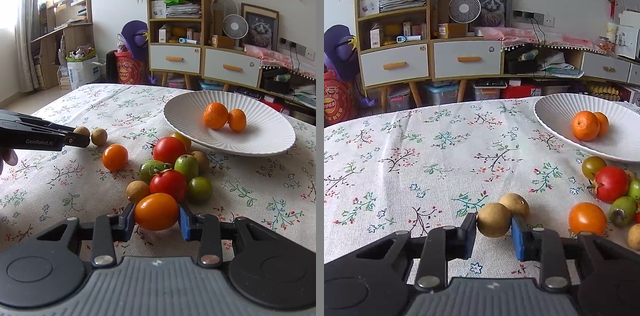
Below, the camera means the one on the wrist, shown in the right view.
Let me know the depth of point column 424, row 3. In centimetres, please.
around 84.8 cm

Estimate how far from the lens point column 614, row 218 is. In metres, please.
around 0.170 m

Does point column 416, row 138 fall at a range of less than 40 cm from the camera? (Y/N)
Y

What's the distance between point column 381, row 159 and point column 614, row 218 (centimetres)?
around 27.3 cm

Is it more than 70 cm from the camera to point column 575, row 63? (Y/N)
Y

